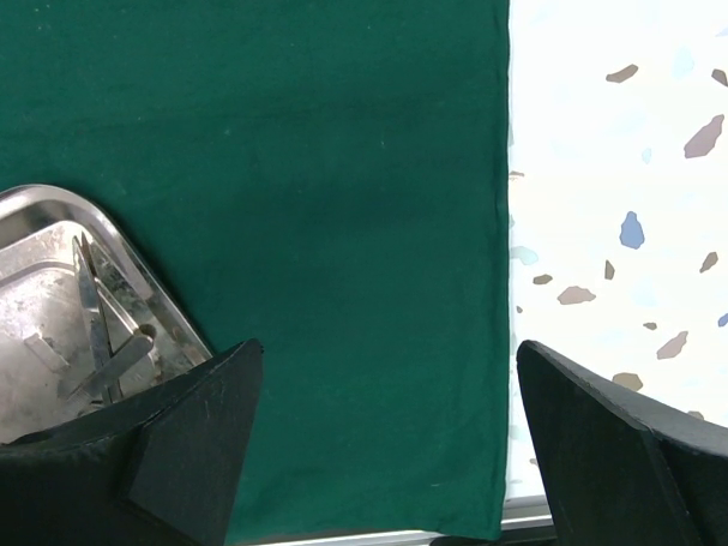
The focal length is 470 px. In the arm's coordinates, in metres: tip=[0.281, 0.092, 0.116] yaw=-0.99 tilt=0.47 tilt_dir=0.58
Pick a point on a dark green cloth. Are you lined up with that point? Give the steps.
Dark green cloth: at (296, 156)
Where the gripper would land: (391, 248)
Error right in the picture ~ -0.046 m
Error up in the picture ~ 0.047 m
Picture right, in the arm's axes = (cos(yaw), sin(yaw)) = (cos(-0.99), sin(-0.99)) = (0.549, -0.836)
Picture up, in the arm's axes = (-sin(yaw), cos(yaw)) = (0.836, 0.549)
Move = error right * picture right + error up * picture up = -0.046 * (0.549, -0.836) + 0.047 * (0.836, 0.549) = (0.014, 0.064) m
Goal = tip + move = (0.281, 0.092) + (0.014, 0.064) = (0.295, 0.156) m
Length of the move = sqrt(0.014**2 + 0.064**2) = 0.066 m
Lined up (within 0.02 m)? 0.066 >= 0.02, so no
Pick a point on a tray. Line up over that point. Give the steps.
Tray: at (46, 359)
Where the gripper would land: (391, 248)
Error right in the picture ~ -0.203 m
Error up in the picture ~ -0.067 m
Picture right, in the arm's axes = (cos(yaw), sin(yaw)) = (cos(-0.99), sin(-0.99)) = (0.549, -0.836)
Picture up, in the arm's axes = (-sin(yaw), cos(yaw)) = (0.836, 0.549)
Move = error right * picture right + error up * picture up = -0.203 * (0.549, -0.836) + (-0.067) * (0.836, 0.549) = (-0.167, 0.133) m
Goal = tip + move = (0.281, 0.092) + (-0.167, 0.133) = (0.114, 0.225) m
Length of the move = sqrt((-0.167)**2 + 0.133**2) = 0.213 m
Lined up before moving (within 0.02 m)? 0.213 >= 0.02, so no
